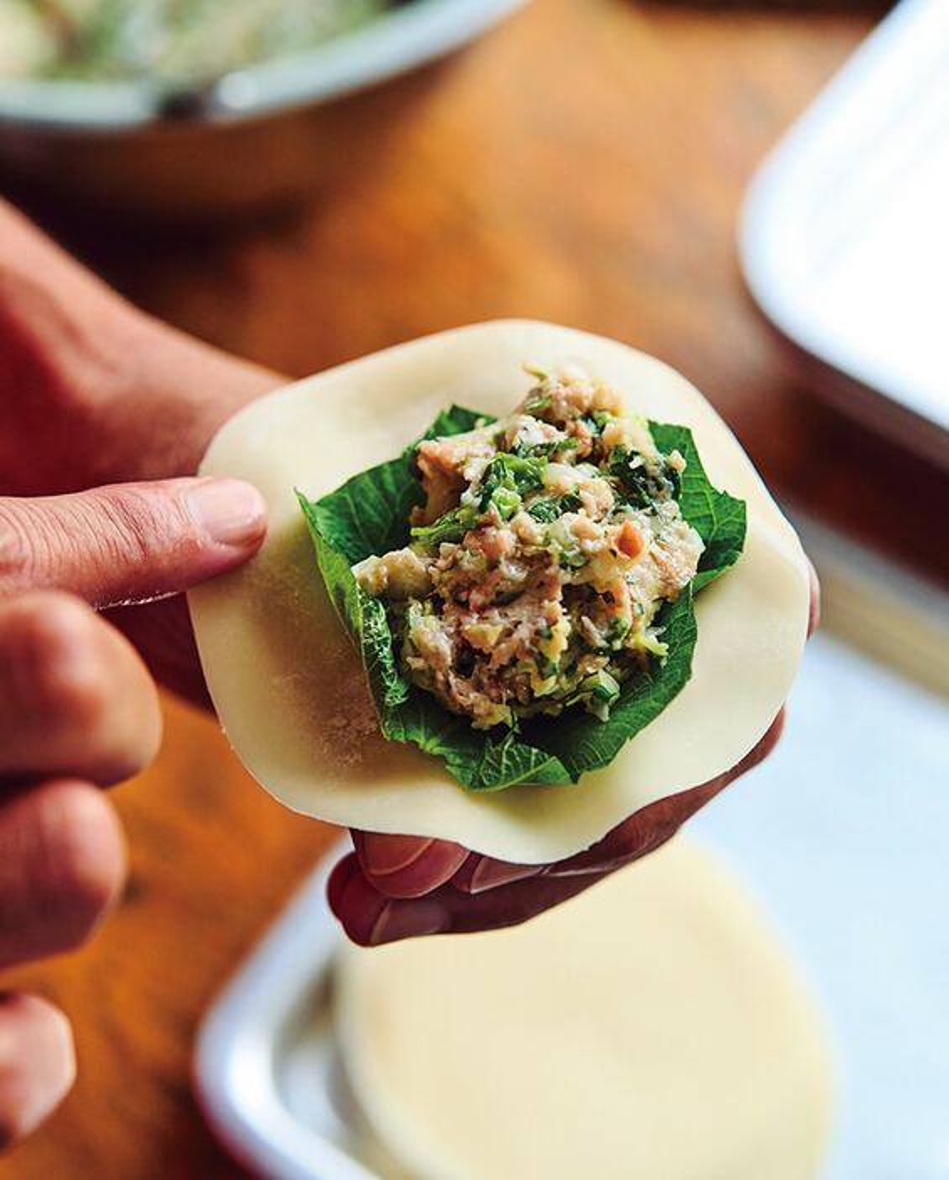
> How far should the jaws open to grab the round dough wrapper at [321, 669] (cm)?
9.1 cm.
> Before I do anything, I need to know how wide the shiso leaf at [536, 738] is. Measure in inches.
2.1 in.
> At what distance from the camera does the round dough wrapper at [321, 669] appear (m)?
0.308 m.
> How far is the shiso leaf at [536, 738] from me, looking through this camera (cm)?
30.0 cm.
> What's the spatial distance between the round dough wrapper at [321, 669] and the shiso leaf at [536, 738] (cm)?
3.5 cm.
